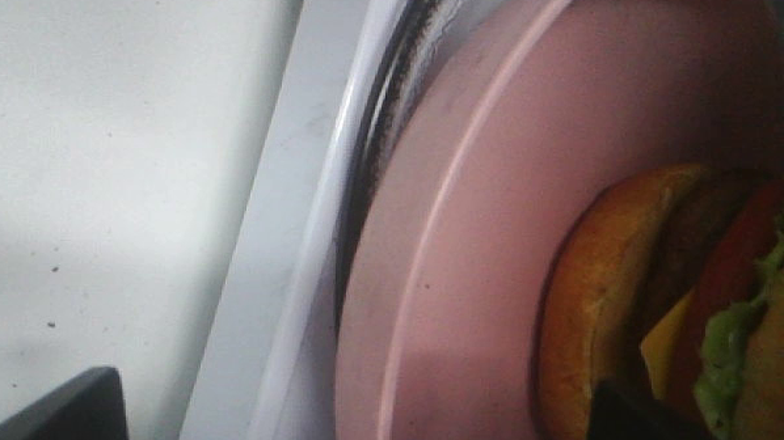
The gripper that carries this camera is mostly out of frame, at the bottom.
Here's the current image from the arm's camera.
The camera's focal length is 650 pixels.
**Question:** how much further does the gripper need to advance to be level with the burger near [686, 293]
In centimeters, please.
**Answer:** Roughly 5.5cm.

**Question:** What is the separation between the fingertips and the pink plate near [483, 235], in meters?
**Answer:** Roughly 0.080m.

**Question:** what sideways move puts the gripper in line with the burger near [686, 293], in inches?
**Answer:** 3.4in right.

